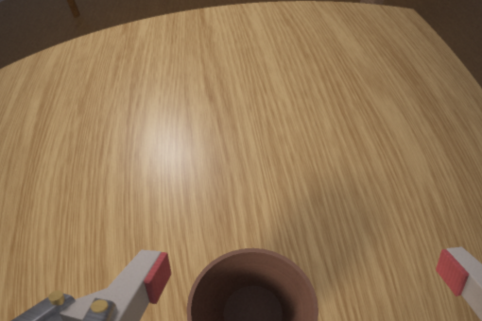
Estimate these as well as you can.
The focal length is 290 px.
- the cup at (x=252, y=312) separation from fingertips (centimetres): 20.4
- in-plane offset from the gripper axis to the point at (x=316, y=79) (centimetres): 5.4 to the right, 7.5 up
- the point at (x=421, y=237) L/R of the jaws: right
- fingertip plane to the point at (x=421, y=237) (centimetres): 20.1
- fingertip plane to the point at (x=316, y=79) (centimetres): 37.6
